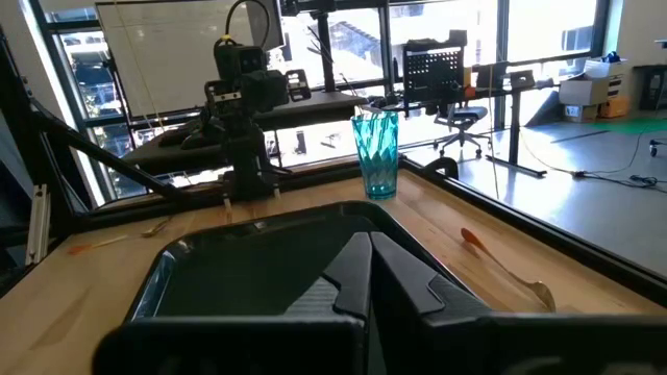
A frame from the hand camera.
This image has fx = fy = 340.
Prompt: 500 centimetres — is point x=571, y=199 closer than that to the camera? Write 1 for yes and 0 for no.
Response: 1

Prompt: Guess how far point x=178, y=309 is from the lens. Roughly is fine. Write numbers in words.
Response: Forty centimetres

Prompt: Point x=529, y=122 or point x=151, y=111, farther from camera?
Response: Point x=529, y=122

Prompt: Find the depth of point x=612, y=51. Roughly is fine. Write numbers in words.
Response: Four hundred twenty-five centimetres

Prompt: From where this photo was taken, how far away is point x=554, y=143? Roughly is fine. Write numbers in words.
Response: Three hundred seventy-four centimetres

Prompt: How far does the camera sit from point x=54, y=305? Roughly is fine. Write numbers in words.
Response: Forty-three centimetres

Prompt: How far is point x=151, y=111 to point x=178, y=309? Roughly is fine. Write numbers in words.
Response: Two hundred ninety centimetres

